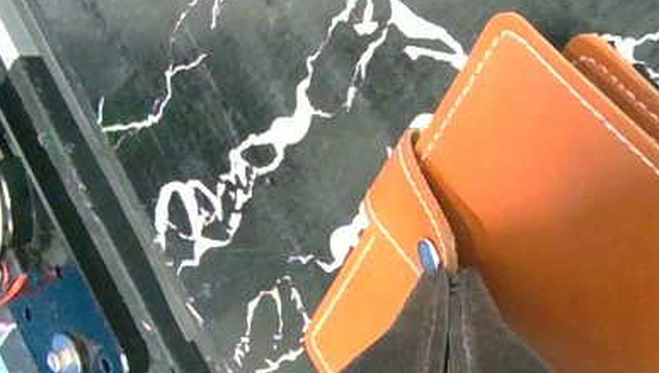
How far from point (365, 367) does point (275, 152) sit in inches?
4.63

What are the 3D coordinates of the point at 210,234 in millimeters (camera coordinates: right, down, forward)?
(-35, 15, 234)

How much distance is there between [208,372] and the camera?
0.916 ft

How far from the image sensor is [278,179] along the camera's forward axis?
20.7 cm

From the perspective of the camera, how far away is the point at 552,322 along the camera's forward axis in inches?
5.31

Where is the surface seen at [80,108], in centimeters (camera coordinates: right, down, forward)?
(-8.3, -2.7, 27.0)

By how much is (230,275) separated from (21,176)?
0.363 ft

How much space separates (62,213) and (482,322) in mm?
220

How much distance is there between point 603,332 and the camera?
0.13 metres

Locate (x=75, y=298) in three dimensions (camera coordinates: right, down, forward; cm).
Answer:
(-9.2, 4.2, 29.4)

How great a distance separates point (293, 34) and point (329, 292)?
0.07m

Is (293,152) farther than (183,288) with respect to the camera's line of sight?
No

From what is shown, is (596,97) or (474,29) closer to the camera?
(596,97)

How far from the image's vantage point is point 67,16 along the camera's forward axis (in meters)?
0.27

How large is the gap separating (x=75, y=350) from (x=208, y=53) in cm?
14.3

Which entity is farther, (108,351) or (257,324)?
(108,351)

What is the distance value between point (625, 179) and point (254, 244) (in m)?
0.12

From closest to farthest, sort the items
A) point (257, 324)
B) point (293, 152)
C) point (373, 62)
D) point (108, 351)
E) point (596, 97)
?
1. point (596, 97)
2. point (373, 62)
3. point (293, 152)
4. point (257, 324)
5. point (108, 351)

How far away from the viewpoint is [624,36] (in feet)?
0.42

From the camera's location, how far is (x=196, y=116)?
0.23 m

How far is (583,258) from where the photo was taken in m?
0.13

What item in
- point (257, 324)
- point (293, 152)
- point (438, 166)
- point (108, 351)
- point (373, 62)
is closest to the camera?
point (438, 166)

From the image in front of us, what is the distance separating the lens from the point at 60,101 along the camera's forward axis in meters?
0.28
